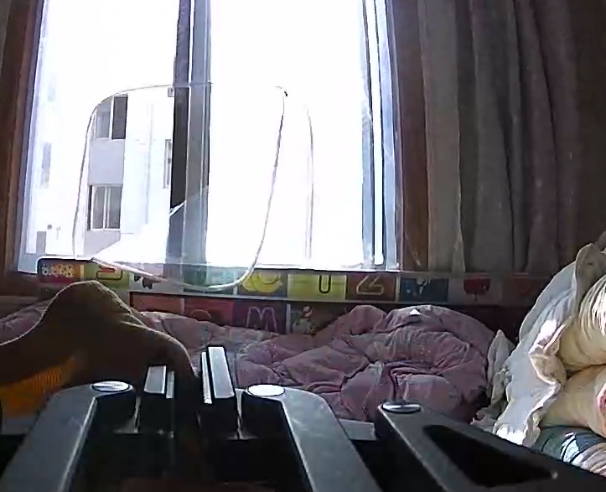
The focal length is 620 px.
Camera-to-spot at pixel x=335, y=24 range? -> approx. 2.17 metres
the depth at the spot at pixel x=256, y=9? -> approx. 2.18 metres
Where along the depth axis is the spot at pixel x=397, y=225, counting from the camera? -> approx. 2.02 metres
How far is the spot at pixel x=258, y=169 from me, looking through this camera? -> approx. 2.04 metres
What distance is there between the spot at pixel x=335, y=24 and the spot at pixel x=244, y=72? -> approx. 0.38 metres
